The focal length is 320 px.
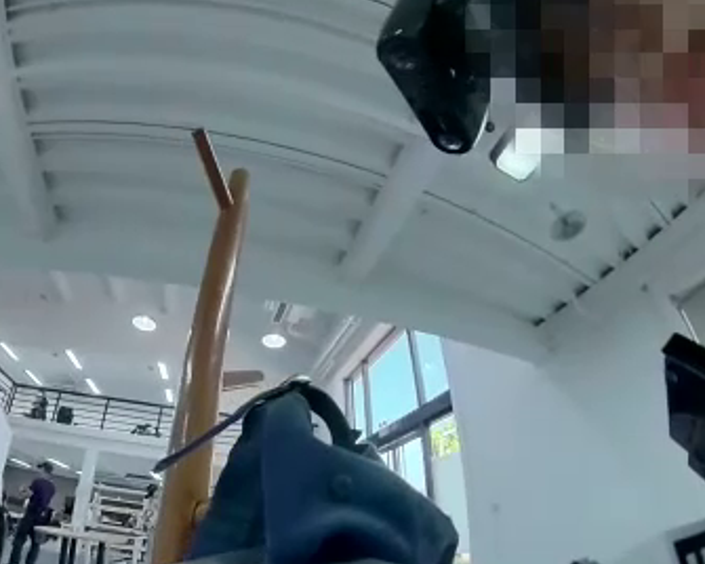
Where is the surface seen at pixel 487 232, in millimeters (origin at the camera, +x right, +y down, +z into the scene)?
(847, -335, 2092)

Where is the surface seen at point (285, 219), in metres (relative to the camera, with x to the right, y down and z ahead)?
(-0.391, -0.382, 1.948)

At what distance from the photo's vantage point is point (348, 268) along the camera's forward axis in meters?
2.053

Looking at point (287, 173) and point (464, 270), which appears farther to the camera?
point (464, 270)

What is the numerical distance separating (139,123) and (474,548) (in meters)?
4.449

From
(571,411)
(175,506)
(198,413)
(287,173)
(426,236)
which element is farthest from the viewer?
(571,411)

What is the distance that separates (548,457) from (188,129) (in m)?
3.586

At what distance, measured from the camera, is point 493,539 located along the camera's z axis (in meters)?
2.485

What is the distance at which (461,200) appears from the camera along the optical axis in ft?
6.226

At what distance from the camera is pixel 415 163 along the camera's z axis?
5.177ft

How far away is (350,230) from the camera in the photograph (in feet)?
6.726

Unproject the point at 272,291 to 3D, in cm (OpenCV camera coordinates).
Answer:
(-46.8, 4.5, 187.5)

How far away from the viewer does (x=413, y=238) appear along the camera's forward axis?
6.936ft

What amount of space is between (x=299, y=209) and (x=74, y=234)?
4.432 ft

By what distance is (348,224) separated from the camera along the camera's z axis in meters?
2.019

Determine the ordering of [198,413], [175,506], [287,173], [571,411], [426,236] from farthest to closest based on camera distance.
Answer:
[571,411]
[426,236]
[287,173]
[198,413]
[175,506]

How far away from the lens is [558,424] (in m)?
2.519

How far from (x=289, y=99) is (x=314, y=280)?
3.306 feet

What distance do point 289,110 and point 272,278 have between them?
91.4 centimetres

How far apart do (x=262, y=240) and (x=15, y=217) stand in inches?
62.63

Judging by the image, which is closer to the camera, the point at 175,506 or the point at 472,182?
the point at 175,506

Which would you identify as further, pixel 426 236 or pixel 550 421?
pixel 550 421

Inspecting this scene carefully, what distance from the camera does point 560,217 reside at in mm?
2002
